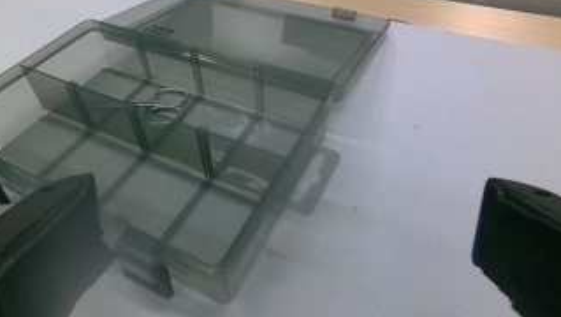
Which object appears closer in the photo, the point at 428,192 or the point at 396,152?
the point at 428,192

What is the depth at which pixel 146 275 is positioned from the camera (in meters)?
0.164

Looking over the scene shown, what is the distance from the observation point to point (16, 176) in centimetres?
17.7

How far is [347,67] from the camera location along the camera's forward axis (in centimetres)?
29.3

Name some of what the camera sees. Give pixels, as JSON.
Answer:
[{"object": "small metal ring", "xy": [162, 101]}]

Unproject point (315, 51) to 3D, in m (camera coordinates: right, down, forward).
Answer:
(0.027, -0.084, 0.307)

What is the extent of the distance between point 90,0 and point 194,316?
35.0 cm

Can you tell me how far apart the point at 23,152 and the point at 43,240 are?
219mm

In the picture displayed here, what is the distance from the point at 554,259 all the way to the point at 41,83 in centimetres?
27.4

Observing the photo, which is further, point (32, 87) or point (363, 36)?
point (363, 36)

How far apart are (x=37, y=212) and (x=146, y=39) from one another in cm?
22.8

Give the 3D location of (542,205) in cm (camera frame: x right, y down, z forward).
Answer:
(5.1, 0.9, 7.9)

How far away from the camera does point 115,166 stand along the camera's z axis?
0.230 meters

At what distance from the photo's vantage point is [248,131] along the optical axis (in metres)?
0.252

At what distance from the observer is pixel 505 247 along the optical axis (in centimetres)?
8.3

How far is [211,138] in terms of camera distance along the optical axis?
197 millimetres

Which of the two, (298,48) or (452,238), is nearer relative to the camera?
(452,238)

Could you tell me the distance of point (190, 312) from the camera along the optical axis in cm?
17.3
